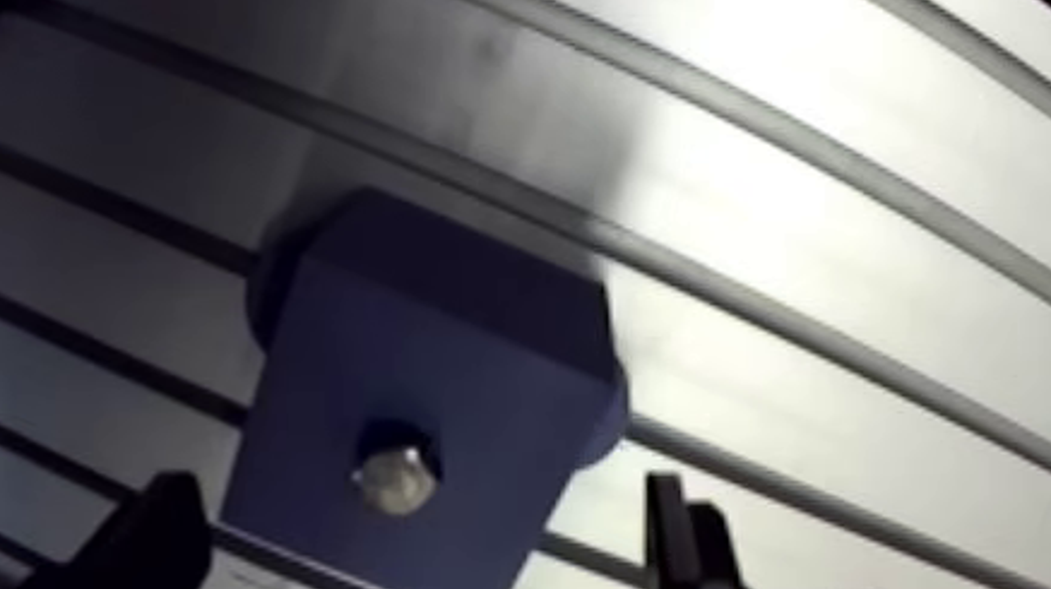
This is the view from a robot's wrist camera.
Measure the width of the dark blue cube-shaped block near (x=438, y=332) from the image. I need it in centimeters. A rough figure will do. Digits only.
7
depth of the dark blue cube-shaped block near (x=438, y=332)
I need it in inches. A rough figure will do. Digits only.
8
